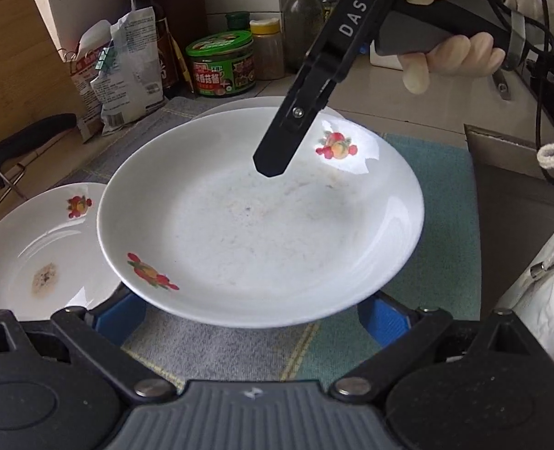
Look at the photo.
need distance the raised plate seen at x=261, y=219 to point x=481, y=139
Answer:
370 mm
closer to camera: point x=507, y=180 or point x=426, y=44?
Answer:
point x=426, y=44
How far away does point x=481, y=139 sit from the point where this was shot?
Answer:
397 mm
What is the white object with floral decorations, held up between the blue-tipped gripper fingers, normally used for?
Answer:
It is normally used for serving or eating food.
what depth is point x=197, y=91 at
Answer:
485 mm
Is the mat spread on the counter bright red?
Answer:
No, the mat is grey and bluish green.
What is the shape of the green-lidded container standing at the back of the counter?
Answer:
Cylindrical
